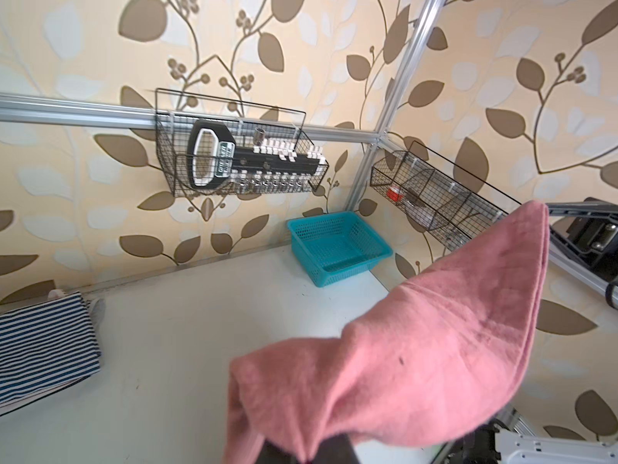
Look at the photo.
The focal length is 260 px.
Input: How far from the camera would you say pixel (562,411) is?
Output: 64.9 cm
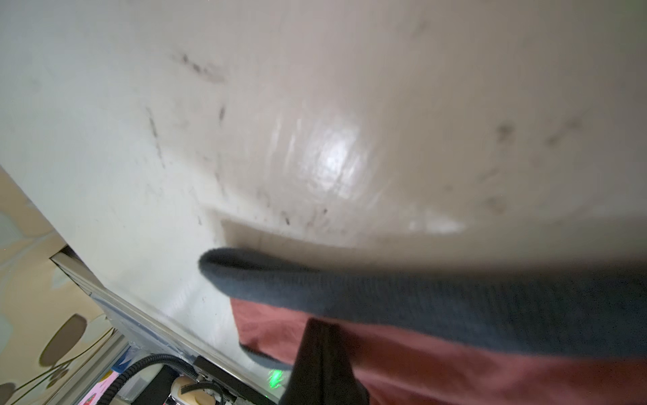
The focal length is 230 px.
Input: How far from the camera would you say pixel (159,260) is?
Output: 14.4 cm
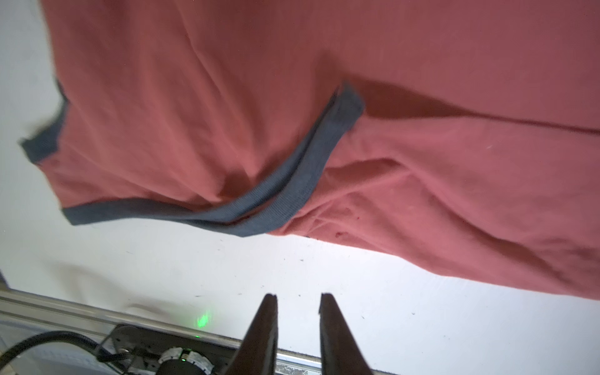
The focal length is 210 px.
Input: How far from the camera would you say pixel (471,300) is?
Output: 19.9 cm
